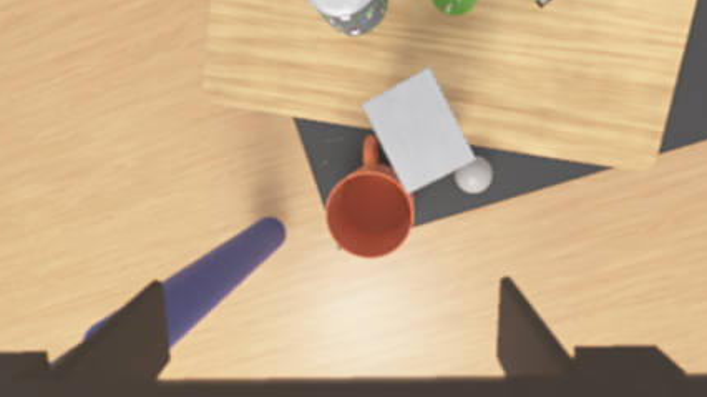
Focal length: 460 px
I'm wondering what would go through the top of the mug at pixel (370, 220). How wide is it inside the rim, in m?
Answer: 0.084 m
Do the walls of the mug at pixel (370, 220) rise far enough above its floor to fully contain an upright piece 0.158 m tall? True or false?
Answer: false
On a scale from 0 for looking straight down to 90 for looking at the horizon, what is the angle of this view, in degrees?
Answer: 12 degrees
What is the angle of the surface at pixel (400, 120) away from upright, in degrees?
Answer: 90 degrees
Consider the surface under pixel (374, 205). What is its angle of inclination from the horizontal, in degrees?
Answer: 0 degrees
